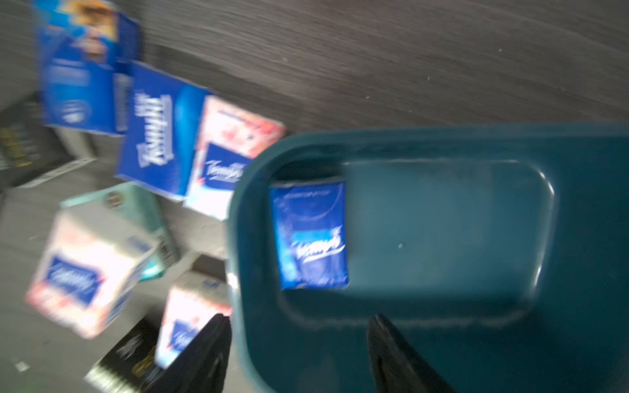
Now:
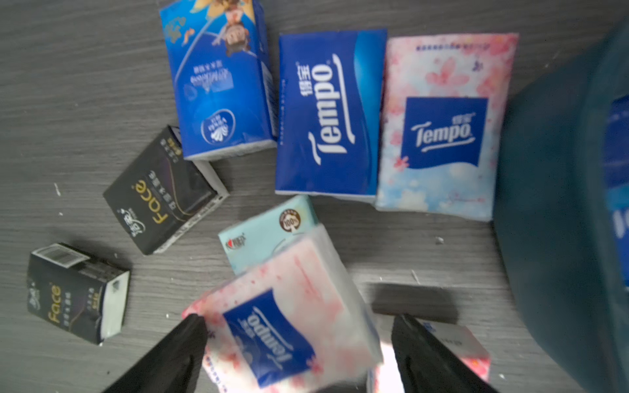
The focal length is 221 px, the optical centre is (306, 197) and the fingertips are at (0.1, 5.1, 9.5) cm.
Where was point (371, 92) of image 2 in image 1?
[186, 129]
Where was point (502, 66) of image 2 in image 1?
[265, 142]
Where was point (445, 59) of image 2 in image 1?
[233, 125]
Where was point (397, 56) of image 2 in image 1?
[208, 110]
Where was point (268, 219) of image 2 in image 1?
[99, 195]
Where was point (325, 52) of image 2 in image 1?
[160, 90]
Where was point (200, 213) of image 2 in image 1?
[62, 168]
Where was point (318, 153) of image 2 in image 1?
[142, 160]
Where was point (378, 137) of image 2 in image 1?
[190, 159]
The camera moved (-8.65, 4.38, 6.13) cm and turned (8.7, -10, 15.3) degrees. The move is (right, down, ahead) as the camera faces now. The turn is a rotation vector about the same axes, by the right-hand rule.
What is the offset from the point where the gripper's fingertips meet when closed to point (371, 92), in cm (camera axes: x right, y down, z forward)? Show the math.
Same point in image 1: (186, 129)
Lens distortion: small
Without the rotation = (186, 129) rotated by (-8.7, 10, -15.3) degrees = (226, 193)
Disparity in x = 226 - 371 = -145 px
Pixels from centre = 226 - 306 = -80 px
Depth = (focal length * move right - pixels from centre * move ahead) / disparity = (221 * (-8.65) - (-80) * 6.13) / (-145) = (-1911.65 - (-490.4)) / (-145) = -1421.25 / (-145) = 9.8 cm
Right of the camera ≈ 2.9 cm
Down from the camera ≈ -4.4 cm
Offset = (right, down, depth) - fingertips = (2.9, -4.4, 9.8) - (0.1, 5.1, 9.5) = (2.8, -9.5, 0.3) cm
Between the fingers? no
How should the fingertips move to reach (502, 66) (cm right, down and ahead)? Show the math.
Same point in image 1: (265, 142)
Lens distortion: small
Without the rotation = (265, 142) rotated by (-8.7, 10, -15.3) degrees = (296, 184)
Disparity in x = 296 - 502 = -206 px
Pixels from centre = 296 - 306 = -10 px
Depth = (focal length * move right - pixels from centre * move ahead) / disparity = (221 * (-8.65) - (-10) * 6.13) / (-206) = (-1911.65 - (-61.3)) / (-206) = -1850.35 / (-206) = 9.0 cm
Right of the camera ≈ 8.0 cm
Down from the camera ≈ -5.0 cm
Offset = (right, down, depth) - fingertips = (8.0, -5.0, 9.0) - (0.1, 5.1, 9.5) = (7.9, -10.1, -0.5) cm
Between the fingers? no
